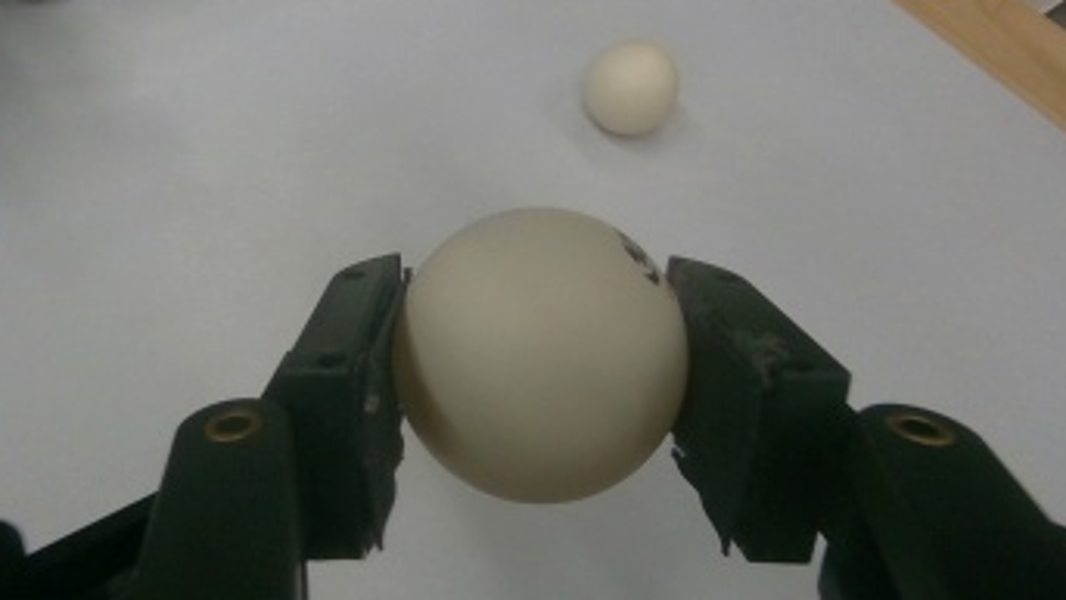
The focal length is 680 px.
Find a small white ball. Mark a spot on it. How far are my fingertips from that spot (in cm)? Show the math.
Where the fingertips would meet: pixel (518, 315), depth ~ 11.2 cm
Small white ball: pixel (632, 82), depth ~ 27.6 cm
Ahead = object depth - fingertip depth = 27.6 - 11.2 = 16.4 cm
Right of the fingertips ~ 6.0 cm
Down from the fingertips ~ -8.6 cm
Distance = sqrt(ahead**2 + right**2 + down**2) = sqrt(16.4**2 + 6.0**2 + (-8.6)**2) = 19.5 cm
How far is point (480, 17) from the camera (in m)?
0.333
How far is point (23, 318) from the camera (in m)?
0.252
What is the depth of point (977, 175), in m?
0.308
